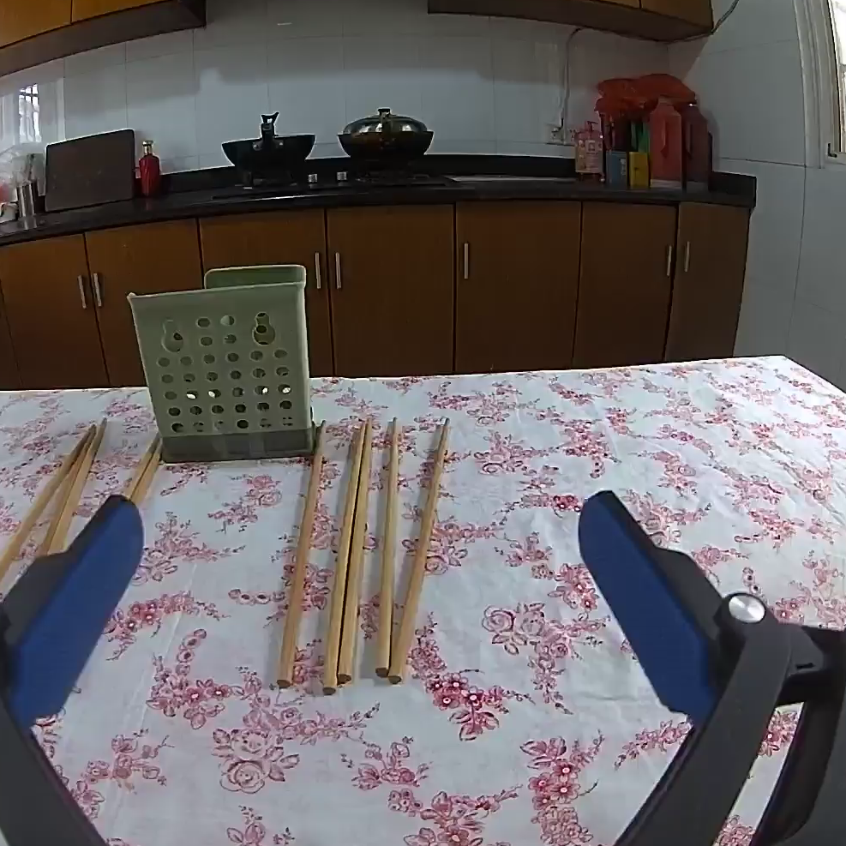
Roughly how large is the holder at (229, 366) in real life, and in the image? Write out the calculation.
True span ≈ 15.6 cm
Edges: (216, 270), (228, 460)
Span in pixels = √((228 − 216)² + (460 − 270)²) = 190 px
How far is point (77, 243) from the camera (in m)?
1.447
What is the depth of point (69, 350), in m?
1.567
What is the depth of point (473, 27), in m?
1.793
